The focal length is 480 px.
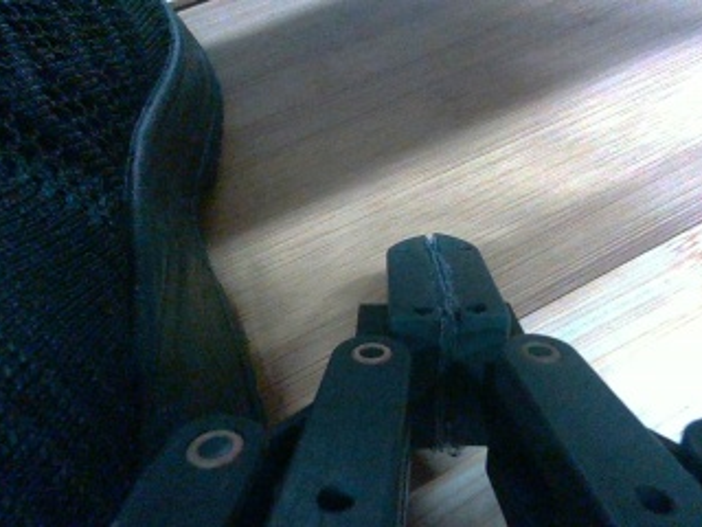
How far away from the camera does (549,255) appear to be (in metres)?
0.118

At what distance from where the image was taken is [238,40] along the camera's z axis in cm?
19.0

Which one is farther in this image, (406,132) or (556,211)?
(406,132)

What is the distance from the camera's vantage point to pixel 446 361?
7.7 cm

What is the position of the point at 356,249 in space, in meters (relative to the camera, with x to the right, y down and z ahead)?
(0.002, -0.004, 0.129)

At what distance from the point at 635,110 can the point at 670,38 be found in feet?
0.130

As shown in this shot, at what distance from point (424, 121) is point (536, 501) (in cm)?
11.9

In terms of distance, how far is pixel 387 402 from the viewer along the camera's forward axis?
0.198ft

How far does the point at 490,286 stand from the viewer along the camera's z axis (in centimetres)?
8.1

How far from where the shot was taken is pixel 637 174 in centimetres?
12.7

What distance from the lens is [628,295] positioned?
0.110 m

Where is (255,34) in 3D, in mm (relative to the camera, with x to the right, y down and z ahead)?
(-37, -90, 190)

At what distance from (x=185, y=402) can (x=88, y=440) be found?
0.015m

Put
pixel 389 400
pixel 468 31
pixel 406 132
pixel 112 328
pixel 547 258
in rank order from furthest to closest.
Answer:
pixel 468 31
pixel 406 132
pixel 547 258
pixel 112 328
pixel 389 400

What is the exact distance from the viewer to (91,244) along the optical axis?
0.316 ft

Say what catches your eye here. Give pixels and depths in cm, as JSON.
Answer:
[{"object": "boot", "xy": [38, 251], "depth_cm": 8.7}]

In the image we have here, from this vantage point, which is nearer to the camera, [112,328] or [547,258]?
[112,328]

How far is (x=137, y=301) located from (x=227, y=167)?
6.8cm
